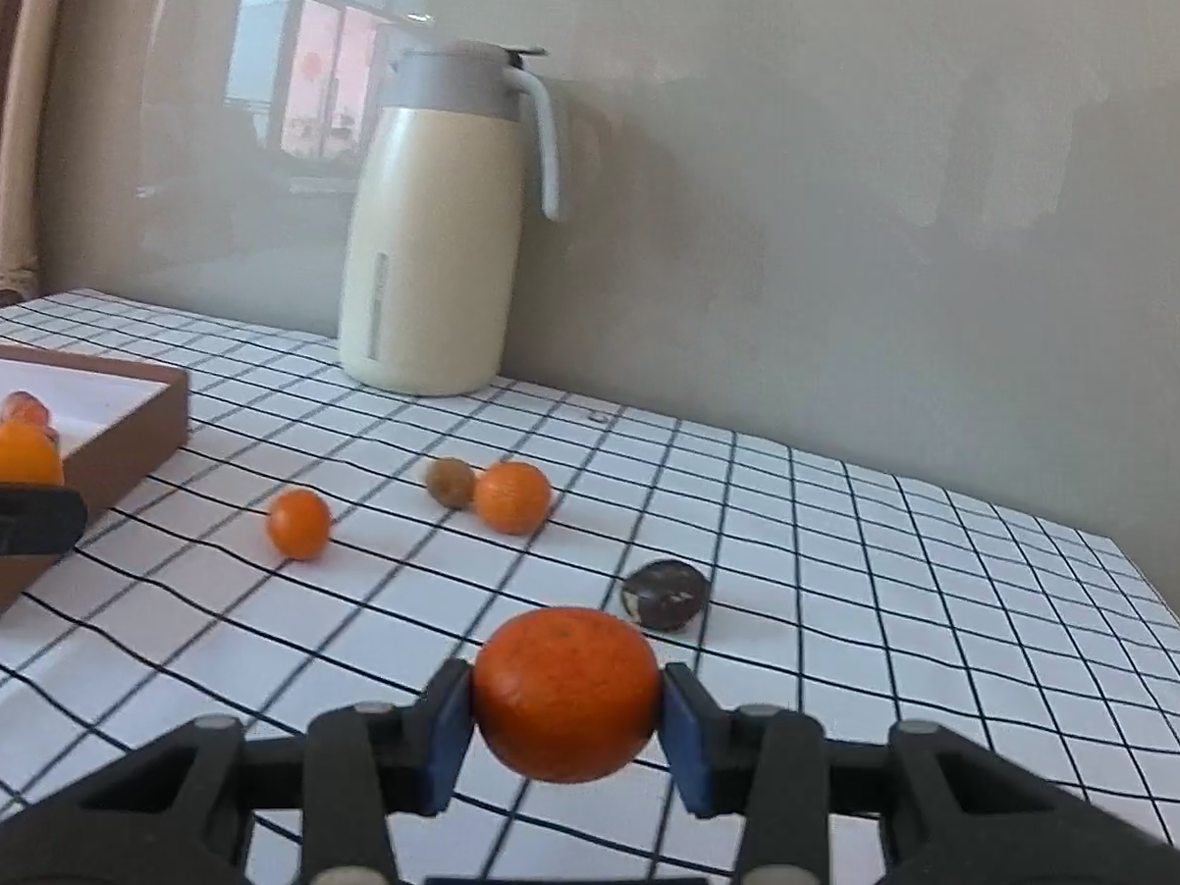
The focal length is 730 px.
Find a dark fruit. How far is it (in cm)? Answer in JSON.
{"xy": [665, 594], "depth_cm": 31.5}
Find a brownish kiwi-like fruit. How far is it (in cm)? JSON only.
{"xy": [449, 480], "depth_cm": 39.1}
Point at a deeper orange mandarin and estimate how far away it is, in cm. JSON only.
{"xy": [565, 691], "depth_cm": 13.0}
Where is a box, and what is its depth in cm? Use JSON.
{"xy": [134, 428], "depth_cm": 34.0}
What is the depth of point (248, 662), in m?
0.26
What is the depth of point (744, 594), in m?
0.37
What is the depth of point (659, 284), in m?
0.59
